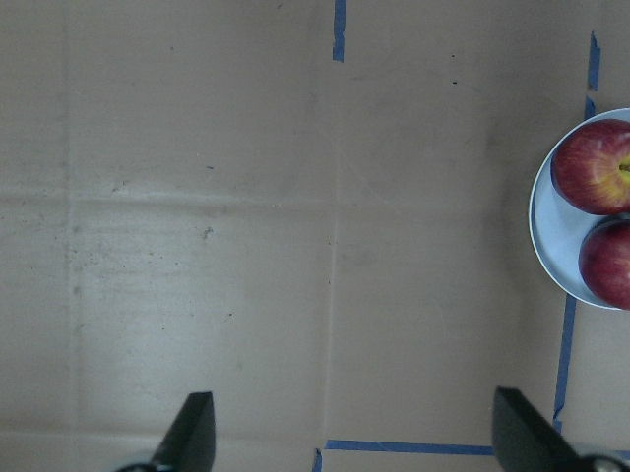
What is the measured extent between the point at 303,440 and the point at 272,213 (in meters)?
0.23

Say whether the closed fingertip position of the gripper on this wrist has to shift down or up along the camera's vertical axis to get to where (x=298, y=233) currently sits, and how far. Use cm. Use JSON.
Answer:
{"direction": "up", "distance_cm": 6.0}

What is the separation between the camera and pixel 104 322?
444 mm

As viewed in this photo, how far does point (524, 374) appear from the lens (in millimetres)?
447

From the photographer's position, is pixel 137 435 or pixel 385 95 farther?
pixel 137 435

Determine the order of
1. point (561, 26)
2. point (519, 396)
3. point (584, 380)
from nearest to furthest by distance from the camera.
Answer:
1. point (519, 396)
2. point (561, 26)
3. point (584, 380)

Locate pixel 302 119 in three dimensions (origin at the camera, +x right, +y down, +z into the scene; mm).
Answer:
(-13, -109, 426)

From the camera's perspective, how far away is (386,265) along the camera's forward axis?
0.44 m

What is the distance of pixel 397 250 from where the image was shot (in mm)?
437

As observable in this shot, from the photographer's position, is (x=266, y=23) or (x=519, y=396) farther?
(x=266, y=23)

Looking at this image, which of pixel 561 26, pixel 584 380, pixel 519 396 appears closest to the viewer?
pixel 519 396

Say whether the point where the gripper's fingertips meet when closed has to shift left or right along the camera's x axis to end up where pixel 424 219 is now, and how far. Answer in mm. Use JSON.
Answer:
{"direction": "right", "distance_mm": 90}

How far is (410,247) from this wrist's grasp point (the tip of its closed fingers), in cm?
29.1

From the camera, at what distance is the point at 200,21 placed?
0.42m

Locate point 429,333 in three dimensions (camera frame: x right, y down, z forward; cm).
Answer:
(10.9, 9.5, 44.4)

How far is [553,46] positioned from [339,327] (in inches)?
12.95

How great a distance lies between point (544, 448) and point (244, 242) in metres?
0.35

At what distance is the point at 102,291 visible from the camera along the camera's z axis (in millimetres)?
441

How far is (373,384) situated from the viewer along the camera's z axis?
1.473 feet

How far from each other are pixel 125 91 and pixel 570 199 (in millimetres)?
407

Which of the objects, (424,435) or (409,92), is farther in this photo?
(424,435)

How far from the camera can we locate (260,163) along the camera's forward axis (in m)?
0.43

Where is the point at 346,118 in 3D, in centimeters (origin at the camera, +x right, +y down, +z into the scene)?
(2.7, -10.9, 42.5)

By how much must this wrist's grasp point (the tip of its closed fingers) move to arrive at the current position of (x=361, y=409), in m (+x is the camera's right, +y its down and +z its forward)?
(0.032, 0.113, 0.291)

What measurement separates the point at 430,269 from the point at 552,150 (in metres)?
0.15

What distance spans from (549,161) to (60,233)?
0.46 m

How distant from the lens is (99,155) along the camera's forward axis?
42.9 centimetres
